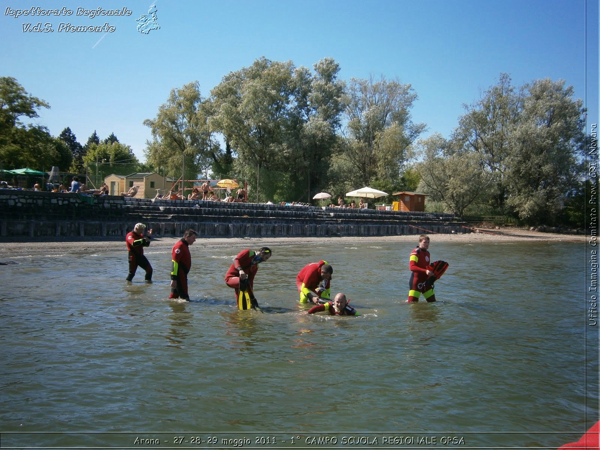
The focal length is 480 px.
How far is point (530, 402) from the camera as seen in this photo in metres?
5.68

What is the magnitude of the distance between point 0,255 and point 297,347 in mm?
12937

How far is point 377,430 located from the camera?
16.1 feet

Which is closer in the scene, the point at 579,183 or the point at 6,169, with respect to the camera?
the point at 6,169

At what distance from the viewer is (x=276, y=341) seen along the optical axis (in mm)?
7695

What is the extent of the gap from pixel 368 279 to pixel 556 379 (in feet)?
26.5

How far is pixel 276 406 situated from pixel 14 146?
33.9m

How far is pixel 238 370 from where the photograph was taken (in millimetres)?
6348

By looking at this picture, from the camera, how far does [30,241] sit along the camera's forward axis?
18.8 m

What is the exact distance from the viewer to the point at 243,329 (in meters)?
8.32

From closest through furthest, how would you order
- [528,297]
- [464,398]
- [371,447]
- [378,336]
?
[371,447]
[464,398]
[378,336]
[528,297]

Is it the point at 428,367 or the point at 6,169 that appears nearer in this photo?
the point at 428,367

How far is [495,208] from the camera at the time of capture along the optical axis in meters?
44.7

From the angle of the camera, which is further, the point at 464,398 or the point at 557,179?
the point at 557,179

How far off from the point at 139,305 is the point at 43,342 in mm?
2733

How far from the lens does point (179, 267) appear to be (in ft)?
30.3

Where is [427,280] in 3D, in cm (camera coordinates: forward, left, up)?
(977, -259, -113)

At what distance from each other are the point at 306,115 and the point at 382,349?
39817 mm

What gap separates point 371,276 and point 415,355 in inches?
306

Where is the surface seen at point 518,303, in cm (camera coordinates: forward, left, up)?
(1164, -531, -190)

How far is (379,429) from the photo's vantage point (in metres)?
4.92

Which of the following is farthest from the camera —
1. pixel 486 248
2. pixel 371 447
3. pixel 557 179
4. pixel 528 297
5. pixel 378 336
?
pixel 557 179

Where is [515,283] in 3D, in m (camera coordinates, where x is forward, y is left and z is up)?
(14.96, -6.72, -1.82)
